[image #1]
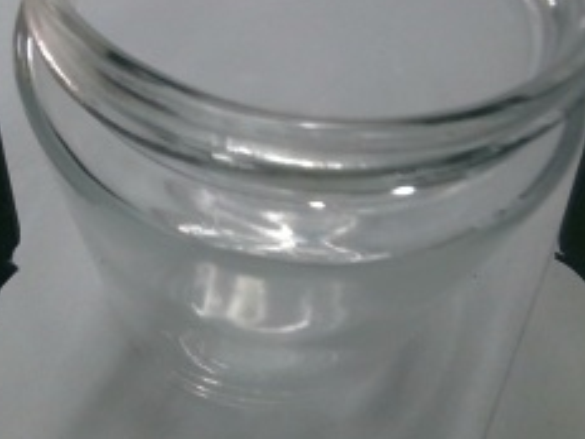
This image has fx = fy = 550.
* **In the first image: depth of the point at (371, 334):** 15.0 cm
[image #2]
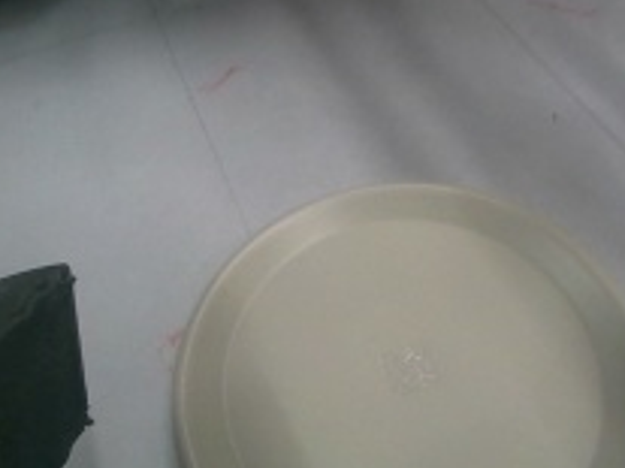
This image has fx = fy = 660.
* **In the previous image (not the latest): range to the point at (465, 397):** 14.5 cm
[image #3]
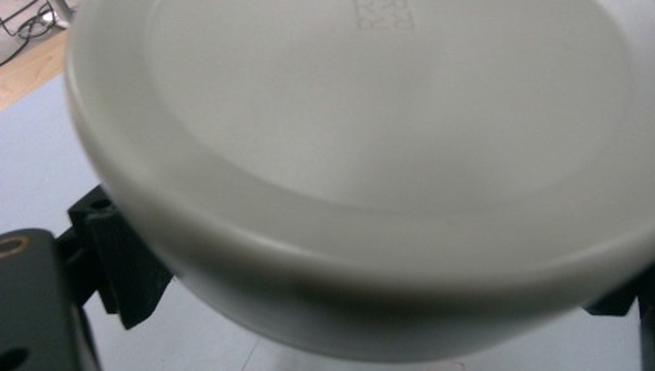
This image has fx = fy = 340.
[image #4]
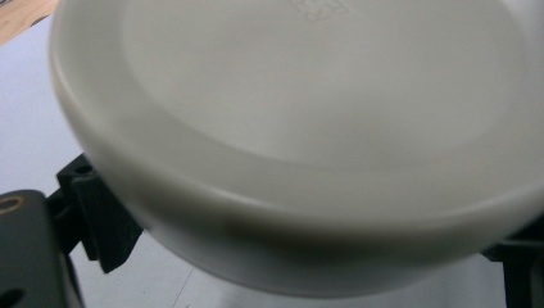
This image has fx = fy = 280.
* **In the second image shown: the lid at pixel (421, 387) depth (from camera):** 12.9 cm
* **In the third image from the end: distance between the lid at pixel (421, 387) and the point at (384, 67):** 9.8 cm
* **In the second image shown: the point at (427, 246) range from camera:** 14.9 cm
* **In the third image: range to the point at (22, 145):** 26.5 cm
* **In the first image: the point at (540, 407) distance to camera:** 14.7 cm
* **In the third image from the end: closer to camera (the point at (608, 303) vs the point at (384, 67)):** the point at (608, 303)
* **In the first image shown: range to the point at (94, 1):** 21.3 cm
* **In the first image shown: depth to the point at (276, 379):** 14.2 cm
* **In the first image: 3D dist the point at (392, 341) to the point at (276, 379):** 3.3 cm
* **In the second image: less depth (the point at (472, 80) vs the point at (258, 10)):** the point at (472, 80)
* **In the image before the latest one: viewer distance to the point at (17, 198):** 23.6 cm
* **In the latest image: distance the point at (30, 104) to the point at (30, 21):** 16.3 cm
